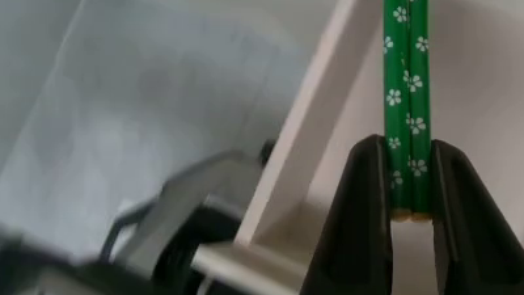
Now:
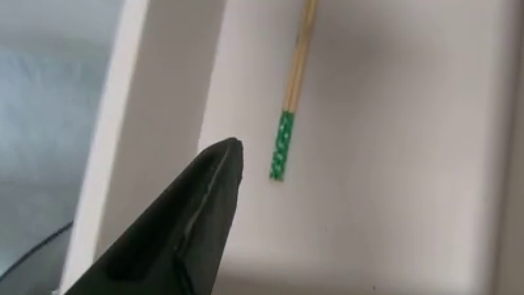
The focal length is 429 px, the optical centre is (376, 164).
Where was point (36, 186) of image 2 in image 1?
[195, 116]
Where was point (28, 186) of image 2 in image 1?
[190, 115]
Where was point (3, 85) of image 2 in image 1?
[190, 35]
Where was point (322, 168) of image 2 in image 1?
hidden
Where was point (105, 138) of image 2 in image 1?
[305, 108]
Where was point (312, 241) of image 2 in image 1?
hidden
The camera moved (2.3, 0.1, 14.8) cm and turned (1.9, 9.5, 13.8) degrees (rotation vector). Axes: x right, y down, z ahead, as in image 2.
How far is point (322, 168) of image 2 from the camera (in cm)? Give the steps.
Same point in image 1: hidden, so can't triangulate
Estimated depth ≈ 42.0 cm
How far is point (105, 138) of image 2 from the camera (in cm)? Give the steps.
Same point in image 1: (305, 108)
Lens distortion: small
Without the rotation = (305, 108) rotated by (-1.9, -9.5, -13.8) degrees = (220, 148)
Shift in x = 220 − 105 = 115 px
Pixels from centre = 220 − 376 = -156 px
Depth = (focal length × move right − pixels from centre × move ahead) / shift = (429 × 2.3 − (-156) × 14.8) / 115 = (986.7 − (-2308.8)) / 115 = 3295.5 / 115 = 28.7 cm
